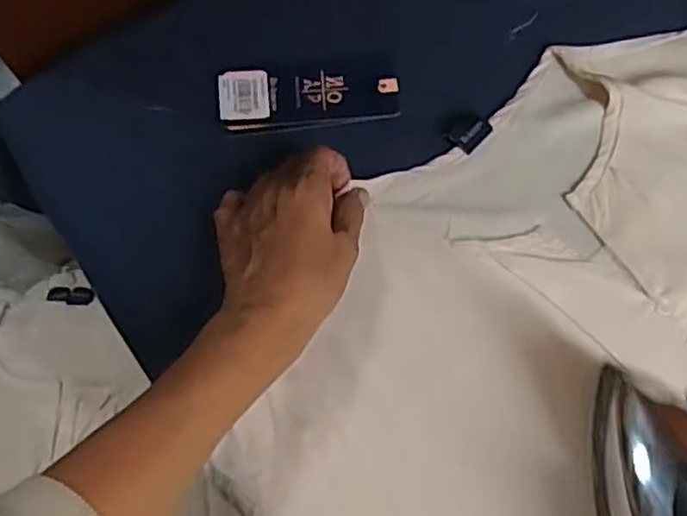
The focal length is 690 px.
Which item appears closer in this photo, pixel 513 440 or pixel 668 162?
pixel 513 440

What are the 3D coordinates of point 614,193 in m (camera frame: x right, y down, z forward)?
(0.174, -0.041, 0.441)

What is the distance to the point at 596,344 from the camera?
406 mm

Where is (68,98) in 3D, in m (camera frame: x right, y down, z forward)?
(-0.187, -0.108, 0.474)

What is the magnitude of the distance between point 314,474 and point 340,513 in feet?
0.083

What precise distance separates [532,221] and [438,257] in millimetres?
65

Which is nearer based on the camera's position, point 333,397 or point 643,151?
point 333,397

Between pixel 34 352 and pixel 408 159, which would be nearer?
pixel 408 159

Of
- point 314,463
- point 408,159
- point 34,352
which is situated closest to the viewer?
point 314,463

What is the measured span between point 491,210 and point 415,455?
0.518 feet

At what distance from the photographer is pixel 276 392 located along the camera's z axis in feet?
1.299

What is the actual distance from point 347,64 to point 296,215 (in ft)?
0.472

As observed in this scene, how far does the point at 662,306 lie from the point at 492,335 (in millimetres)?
105

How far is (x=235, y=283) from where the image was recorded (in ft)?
1.225

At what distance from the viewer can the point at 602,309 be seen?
41.3cm

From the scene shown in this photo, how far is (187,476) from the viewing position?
0.316 m

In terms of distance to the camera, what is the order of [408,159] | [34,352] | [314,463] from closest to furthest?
[314,463], [408,159], [34,352]

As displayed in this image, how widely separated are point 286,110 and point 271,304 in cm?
16.2

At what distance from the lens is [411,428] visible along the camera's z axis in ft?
1.300

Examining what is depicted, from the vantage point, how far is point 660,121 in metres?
0.453

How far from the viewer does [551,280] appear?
421 millimetres

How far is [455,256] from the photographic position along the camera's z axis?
1.401ft

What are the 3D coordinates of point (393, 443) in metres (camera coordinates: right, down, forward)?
(0.028, 0.105, 0.392)
